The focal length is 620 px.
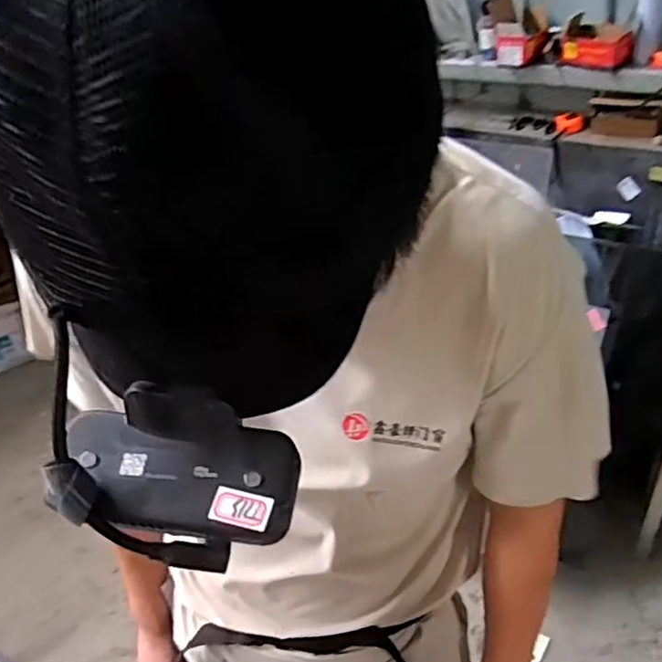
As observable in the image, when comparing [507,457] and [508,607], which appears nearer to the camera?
[507,457]

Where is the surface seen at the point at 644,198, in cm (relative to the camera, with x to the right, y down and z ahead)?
(85.1, -34.8, 170.0)

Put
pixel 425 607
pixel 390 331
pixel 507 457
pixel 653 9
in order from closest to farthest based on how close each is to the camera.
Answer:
pixel 390 331
pixel 507 457
pixel 425 607
pixel 653 9

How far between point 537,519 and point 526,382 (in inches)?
7.14

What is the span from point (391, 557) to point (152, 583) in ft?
1.205

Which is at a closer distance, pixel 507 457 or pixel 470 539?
pixel 507 457

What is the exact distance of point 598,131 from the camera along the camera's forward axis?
1.766 m

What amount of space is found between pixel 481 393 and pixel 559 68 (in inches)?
59.68

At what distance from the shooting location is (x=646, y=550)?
180.0cm

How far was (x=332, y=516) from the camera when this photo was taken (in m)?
0.564

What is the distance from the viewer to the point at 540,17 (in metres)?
1.868

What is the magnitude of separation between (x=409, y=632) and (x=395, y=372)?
12.59 inches

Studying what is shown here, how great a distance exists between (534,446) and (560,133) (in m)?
1.503

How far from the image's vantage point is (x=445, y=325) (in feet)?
1.618

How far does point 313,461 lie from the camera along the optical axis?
1.739ft

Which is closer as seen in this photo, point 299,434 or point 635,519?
point 299,434

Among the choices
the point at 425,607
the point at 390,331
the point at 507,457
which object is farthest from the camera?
the point at 425,607

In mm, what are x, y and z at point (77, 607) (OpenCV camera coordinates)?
(-761, 839, 1845)

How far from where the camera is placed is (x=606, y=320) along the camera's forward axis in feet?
4.725

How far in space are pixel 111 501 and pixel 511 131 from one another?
188.2 centimetres

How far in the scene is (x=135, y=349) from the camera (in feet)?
0.881

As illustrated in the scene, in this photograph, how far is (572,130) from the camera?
1.802 m

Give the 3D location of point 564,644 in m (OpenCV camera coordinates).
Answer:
(0.645, 0.861, 1.544)
